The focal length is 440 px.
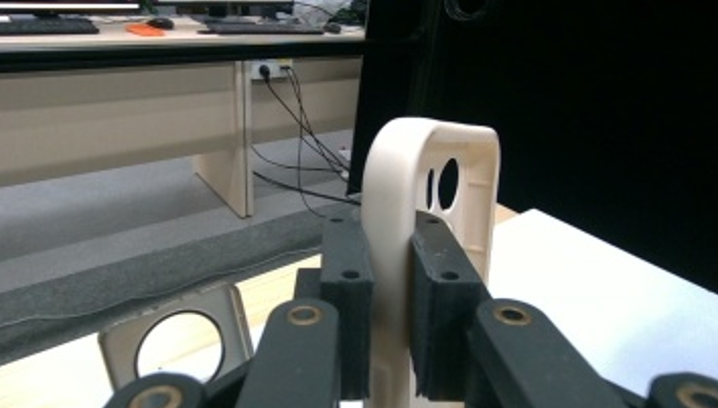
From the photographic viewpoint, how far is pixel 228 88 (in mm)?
1560

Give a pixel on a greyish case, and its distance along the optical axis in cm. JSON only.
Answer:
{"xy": [171, 337], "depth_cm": 43.6}

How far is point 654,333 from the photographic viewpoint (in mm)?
483

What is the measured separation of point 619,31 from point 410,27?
1.975 ft

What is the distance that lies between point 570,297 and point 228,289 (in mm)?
429

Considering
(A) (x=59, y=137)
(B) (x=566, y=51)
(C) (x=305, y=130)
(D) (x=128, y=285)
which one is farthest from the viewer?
(C) (x=305, y=130)

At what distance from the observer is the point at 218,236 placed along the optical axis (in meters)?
1.71

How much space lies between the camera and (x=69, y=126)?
1.32m

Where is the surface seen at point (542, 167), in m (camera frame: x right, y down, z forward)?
(0.521, -0.103, 1.269)

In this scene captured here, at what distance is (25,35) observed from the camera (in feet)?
3.90

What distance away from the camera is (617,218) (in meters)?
1.14

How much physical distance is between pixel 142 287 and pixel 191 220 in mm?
437

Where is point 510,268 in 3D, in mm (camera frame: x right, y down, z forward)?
(192, 83, 563)

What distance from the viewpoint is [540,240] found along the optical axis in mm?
632

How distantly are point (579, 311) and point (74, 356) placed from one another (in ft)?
1.74

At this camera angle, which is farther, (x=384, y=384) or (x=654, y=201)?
(x=654, y=201)

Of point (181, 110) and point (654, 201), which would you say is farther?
point (181, 110)

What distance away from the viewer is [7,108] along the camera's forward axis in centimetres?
120.3
